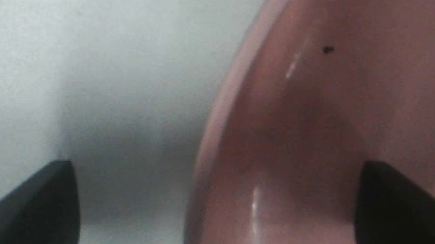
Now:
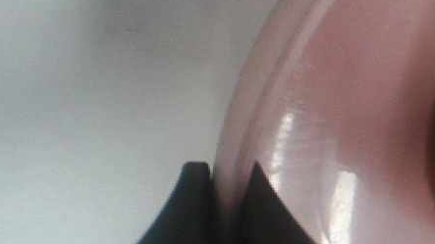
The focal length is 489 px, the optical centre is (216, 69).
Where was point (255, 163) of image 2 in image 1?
moved
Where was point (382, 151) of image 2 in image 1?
out of view
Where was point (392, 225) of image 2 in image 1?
out of view
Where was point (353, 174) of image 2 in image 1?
out of view
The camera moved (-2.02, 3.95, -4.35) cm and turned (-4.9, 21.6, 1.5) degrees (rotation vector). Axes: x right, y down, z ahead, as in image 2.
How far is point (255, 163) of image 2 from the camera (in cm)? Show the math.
In image 1: it moved, so can't triangulate
Depth: about 11.6 cm
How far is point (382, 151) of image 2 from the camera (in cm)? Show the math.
In image 1: out of view, so can't triangulate
Depth: about 13.1 cm
